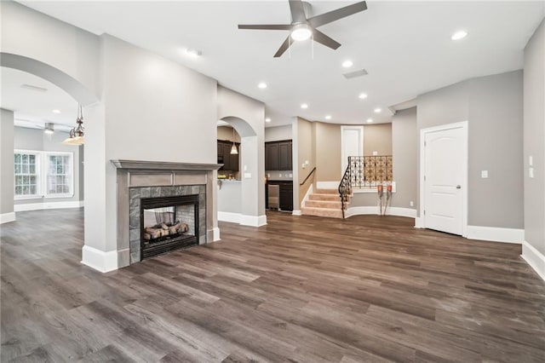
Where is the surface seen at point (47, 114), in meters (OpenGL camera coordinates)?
(-6.65, 1.97, -7.34)

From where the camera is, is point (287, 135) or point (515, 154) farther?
point (287, 135)

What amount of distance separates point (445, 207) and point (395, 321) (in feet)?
13.9

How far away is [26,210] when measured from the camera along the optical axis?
8.90 m

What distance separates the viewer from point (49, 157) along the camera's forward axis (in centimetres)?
960

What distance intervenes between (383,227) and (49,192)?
11.9 meters

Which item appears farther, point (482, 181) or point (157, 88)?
point (482, 181)

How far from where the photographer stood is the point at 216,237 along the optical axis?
4.77 m

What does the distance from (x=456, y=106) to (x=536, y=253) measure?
3.10 metres

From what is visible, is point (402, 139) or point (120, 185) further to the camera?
point (402, 139)

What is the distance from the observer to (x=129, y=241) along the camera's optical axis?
11.4ft

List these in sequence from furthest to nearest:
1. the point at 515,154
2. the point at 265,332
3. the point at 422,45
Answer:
1. the point at 515,154
2. the point at 422,45
3. the point at 265,332

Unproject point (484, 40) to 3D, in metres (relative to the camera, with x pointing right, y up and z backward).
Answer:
(2.97, 1.97, -3.47)

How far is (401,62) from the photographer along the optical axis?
4.13 meters

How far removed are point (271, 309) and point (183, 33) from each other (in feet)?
11.4

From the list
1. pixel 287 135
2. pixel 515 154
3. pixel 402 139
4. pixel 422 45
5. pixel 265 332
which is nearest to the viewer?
pixel 265 332

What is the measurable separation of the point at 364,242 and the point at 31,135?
11.8m

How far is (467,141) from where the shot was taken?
4.90 m

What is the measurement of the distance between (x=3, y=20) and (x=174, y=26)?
5.51 ft

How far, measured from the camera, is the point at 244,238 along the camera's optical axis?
4.96 m

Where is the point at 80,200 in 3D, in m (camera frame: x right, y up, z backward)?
(-7.97, -0.80, -10.33)

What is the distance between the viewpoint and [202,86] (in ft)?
14.8

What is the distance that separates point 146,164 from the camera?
11.4 feet
